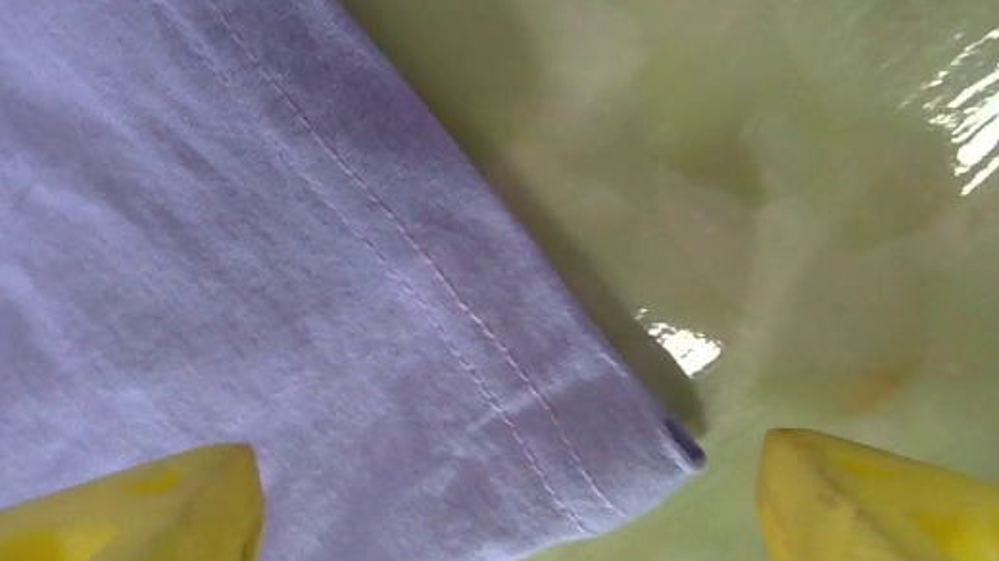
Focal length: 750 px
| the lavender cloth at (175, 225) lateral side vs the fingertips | left |
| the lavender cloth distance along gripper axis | 3.5 cm |
